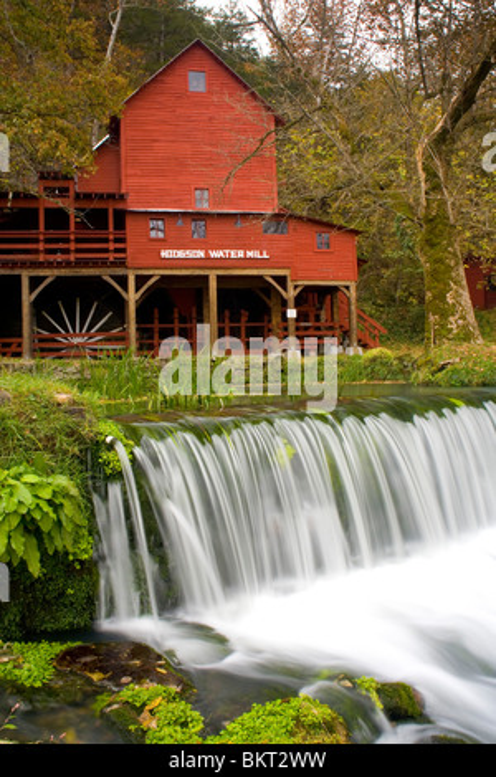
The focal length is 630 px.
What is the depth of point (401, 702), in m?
4.199
